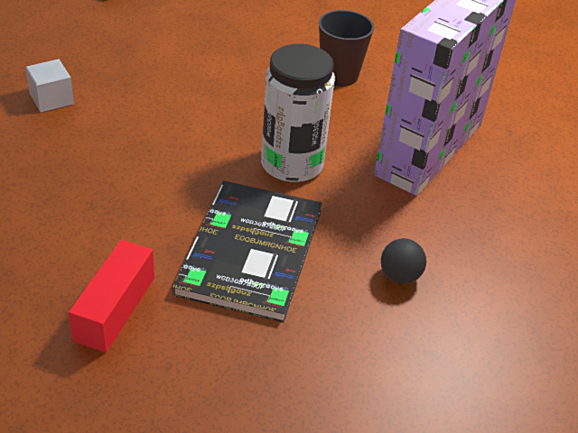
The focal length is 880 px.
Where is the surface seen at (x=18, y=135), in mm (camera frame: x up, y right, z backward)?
(99, -330, -1070)

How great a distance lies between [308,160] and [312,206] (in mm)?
58

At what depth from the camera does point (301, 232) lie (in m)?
0.964

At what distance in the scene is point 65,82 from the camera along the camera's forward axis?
1094 mm

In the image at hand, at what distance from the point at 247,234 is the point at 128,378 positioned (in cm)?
21.5

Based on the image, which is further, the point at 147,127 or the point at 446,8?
the point at 147,127

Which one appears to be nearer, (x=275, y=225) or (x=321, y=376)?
(x=321, y=376)

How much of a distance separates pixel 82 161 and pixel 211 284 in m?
0.258

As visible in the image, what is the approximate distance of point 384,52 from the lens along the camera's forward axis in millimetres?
1262

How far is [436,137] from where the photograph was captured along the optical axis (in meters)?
1.000

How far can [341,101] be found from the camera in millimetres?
1168

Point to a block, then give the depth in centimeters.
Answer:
(112,296), 83.8 centimeters

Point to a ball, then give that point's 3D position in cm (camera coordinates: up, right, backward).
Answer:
[403,261], at (-4.6, 11.8, -90.4)

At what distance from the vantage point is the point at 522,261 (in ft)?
3.197

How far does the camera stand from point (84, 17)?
127.3 cm

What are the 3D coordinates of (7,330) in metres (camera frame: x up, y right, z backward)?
(-0.111, -0.275, -0.855)

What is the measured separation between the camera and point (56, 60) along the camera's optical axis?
1114 mm

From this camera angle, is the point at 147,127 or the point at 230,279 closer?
the point at 230,279

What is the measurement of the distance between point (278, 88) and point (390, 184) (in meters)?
0.194
